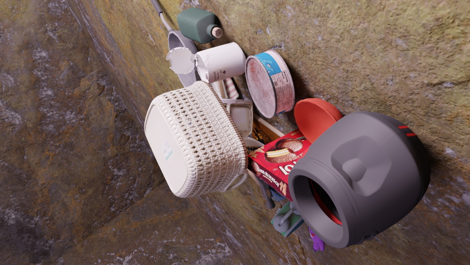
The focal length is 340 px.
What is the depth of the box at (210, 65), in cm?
76.9
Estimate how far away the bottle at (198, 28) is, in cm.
77.9
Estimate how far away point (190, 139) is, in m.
0.657
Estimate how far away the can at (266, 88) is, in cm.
67.7
